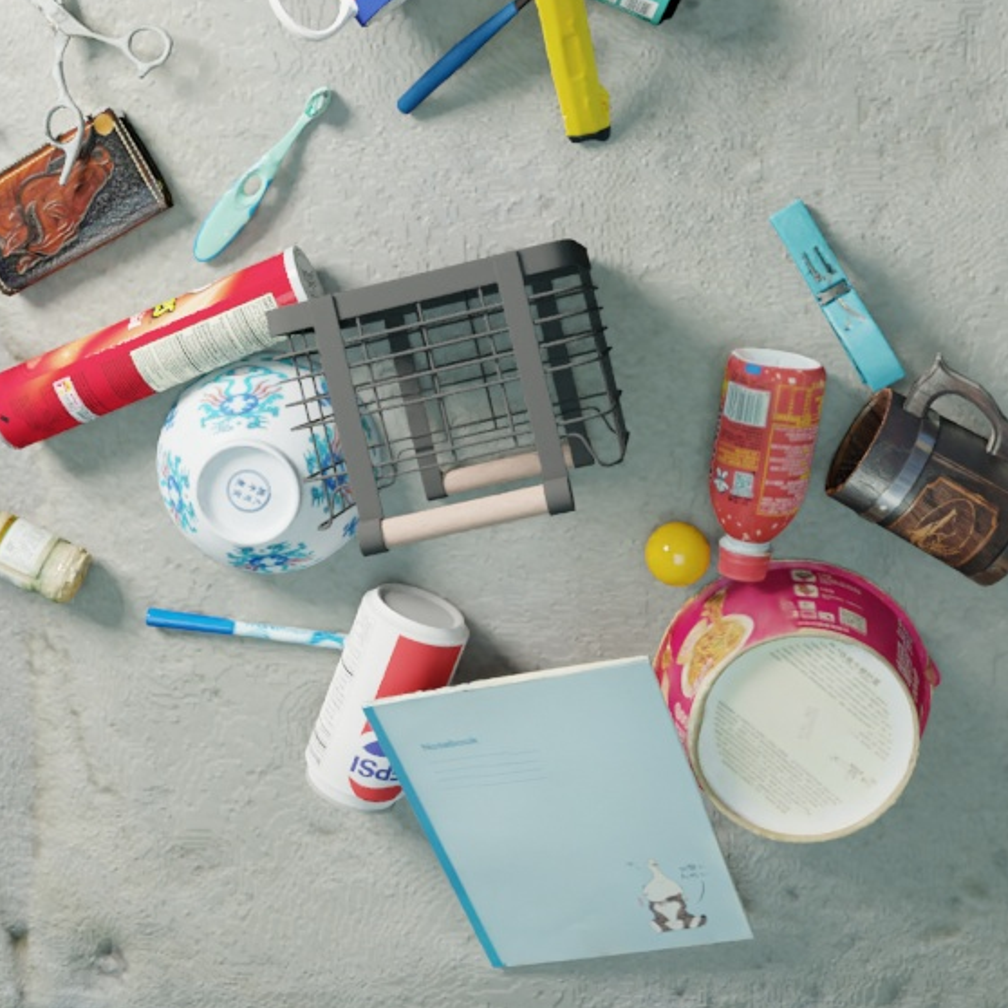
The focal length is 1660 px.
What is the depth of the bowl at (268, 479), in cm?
102.0
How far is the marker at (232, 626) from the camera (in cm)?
107.6
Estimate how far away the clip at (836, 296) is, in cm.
99.5
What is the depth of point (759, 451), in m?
0.970
